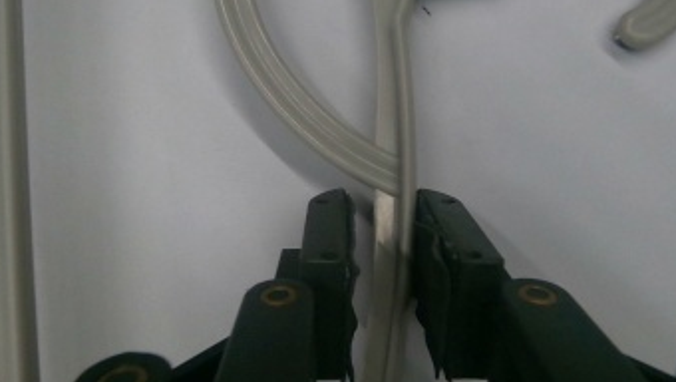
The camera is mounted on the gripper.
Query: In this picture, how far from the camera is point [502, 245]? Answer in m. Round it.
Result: About 0.11m.
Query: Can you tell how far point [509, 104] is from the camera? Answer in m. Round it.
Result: About 0.12m.
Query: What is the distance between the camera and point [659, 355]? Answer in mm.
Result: About 103mm.
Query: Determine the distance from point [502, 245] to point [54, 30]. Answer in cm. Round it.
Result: About 13cm.
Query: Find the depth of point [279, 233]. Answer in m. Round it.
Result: About 0.11m.
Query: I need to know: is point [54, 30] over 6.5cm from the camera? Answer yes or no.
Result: Yes.
